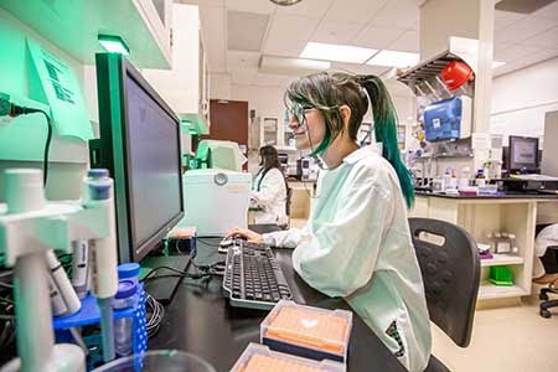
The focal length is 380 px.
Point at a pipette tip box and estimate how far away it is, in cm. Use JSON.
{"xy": [308, 331], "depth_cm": 54.2}
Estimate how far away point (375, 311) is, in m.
0.820
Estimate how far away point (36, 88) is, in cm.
85.6
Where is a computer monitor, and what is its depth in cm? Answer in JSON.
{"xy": [137, 155], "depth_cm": 69.0}
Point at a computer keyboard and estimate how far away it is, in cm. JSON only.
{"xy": [253, 277], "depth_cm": 76.6}
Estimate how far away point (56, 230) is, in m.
0.333
